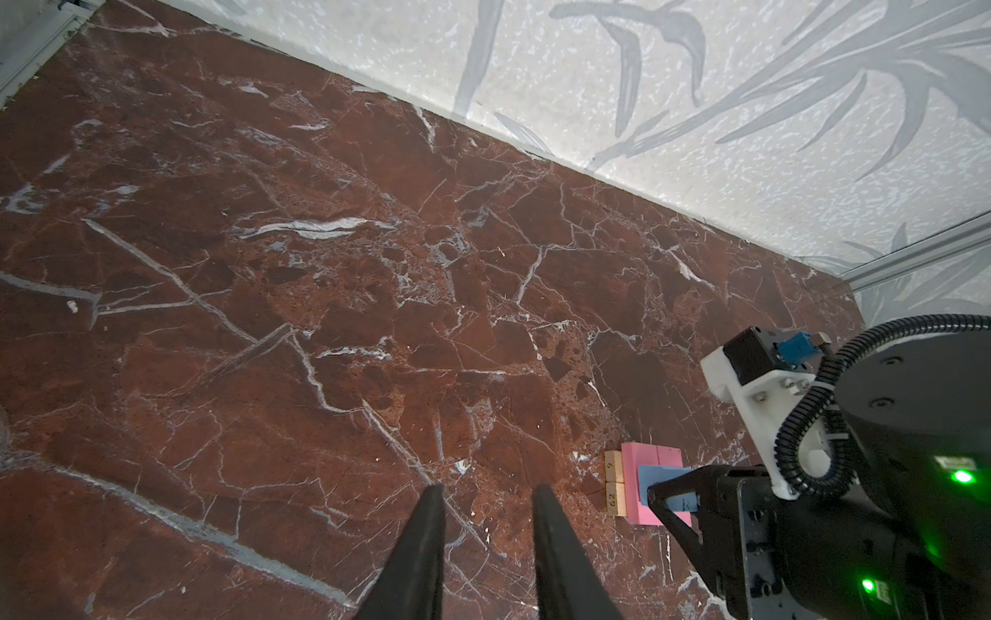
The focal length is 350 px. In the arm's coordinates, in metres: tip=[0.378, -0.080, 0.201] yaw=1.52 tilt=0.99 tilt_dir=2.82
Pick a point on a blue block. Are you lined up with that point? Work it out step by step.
Blue block: at (683, 507)
Going straight down, the gripper lands at: (391, 505)
Offset right in the picture ≈ 0.212 m
Offset up in the picture ≈ -0.003 m
Picture right, in the arm's axes = (cos(yaw), sin(yaw)) = (cos(1.52), sin(1.52)) = (0.051, 0.999)
Picture up, in the arm's axes = (-sin(yaw), cos(yaw)) = (-0.999, 0.051)
Move = offset right × picture right + offset up × picture up = 0.212 × (0.051, 0.999) + (-0.003) × (-0.999, 0.051) = (0.014, 0.212) m
Goal = tip + move = (0.378, -0.080) + (0.014, 0.212) = (0.392, 0.132) m
Length of the move = √(0.014² + 0.212²) = 0.212 m
Lined up (within 0.02 m)? 0.212 ≥ 0.02, so no
